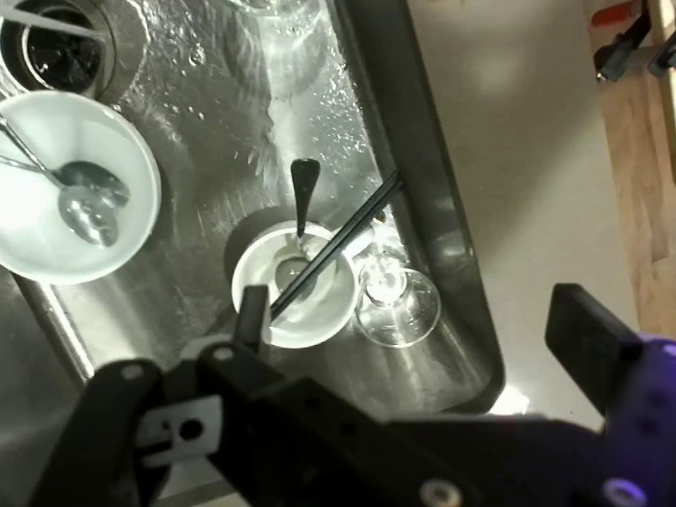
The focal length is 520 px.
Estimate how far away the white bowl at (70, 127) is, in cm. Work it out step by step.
Actual size: about 16.3 cm
Edge pixels: (0, 263), (117, 113)
Size in the image = sqrt((117 - 0)^2 + (263 - 113)^2) = 190 px
Depth = focal length * actual size / size in the image = 520 * 16.3 / 190 = 44.6 cm
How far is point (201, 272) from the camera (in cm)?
52.6
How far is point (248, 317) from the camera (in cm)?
13.4
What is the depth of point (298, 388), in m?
0.10
